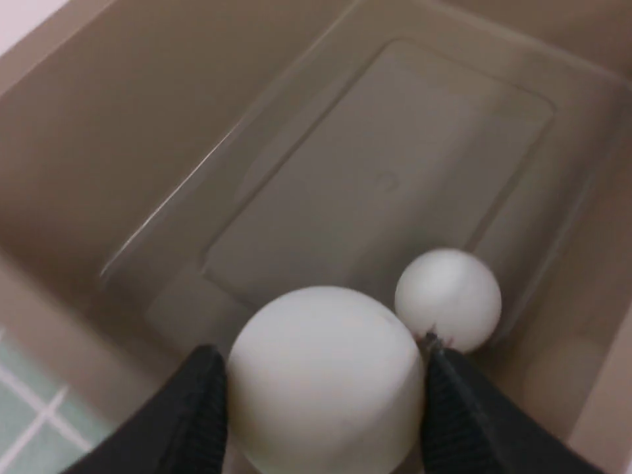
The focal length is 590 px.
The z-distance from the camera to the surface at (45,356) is 0.17 meters.
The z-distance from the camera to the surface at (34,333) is 0.17 meters.
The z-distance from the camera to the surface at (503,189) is 0.30 meters.
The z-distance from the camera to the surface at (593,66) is 0.33 meters.
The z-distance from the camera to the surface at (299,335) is 0.11 meters.
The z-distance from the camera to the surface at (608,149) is 0.31 meters.
